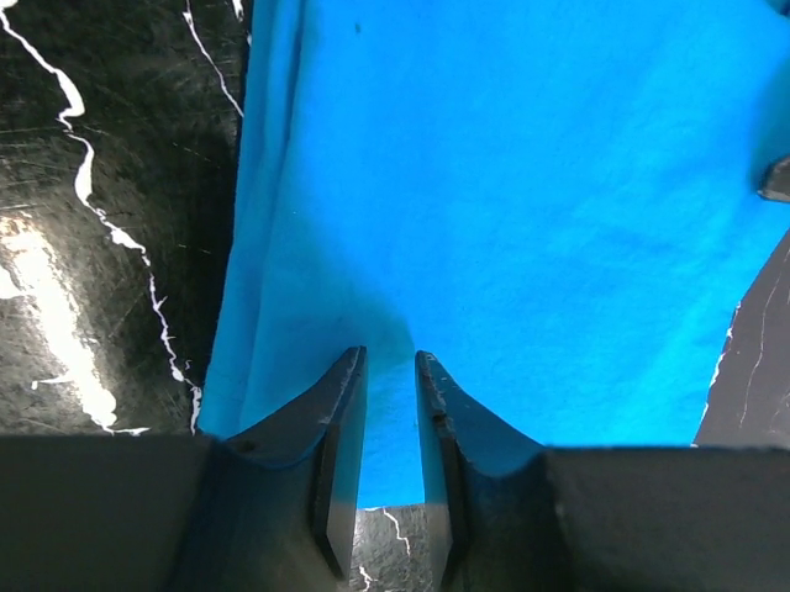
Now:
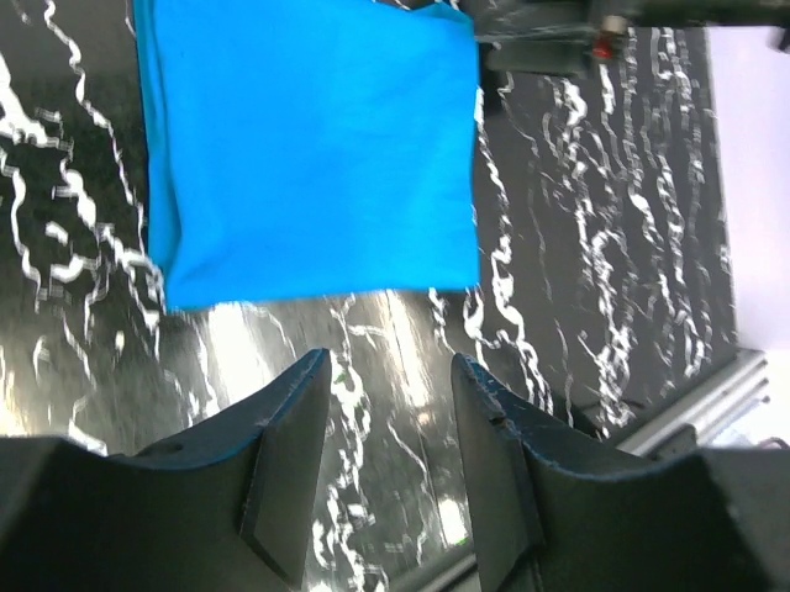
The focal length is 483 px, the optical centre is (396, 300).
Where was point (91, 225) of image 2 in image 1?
[108, 429]
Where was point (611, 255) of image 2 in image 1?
out of view
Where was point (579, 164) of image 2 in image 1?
out of view
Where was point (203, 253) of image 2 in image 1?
hidden
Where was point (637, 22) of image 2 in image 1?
out of view
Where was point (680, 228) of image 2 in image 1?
out of view
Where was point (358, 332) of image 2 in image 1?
hidden
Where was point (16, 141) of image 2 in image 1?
out of view
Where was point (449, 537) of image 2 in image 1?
out of view
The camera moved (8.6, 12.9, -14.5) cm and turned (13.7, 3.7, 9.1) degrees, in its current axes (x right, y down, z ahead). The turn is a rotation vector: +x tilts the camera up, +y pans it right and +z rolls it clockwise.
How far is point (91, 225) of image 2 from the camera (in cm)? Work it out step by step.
In image 1: (108, 429)
Lens distortion: small
Without the rotation = (108, 429) rotated by (-13.7, -3.7, -9.1) degrees = (65, 629)
Shift in y = 629 − 225 = 404 px
Pixels from centre = 629 − 300 = 329 px
Depth = (focal length × move down − pixels from centre × move ahead) ÷ shift = (483 × 12.9 − 329 × (-14.5)) ÷ 404 = (6230.7 − (-4770.5)) ÷ 404 = 11001.2 ÷ 404 = 27.2 cm
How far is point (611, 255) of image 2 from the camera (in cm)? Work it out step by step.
In image 1: out of view, so can't triangulate
Estimated depth ≈ 50.8 cm
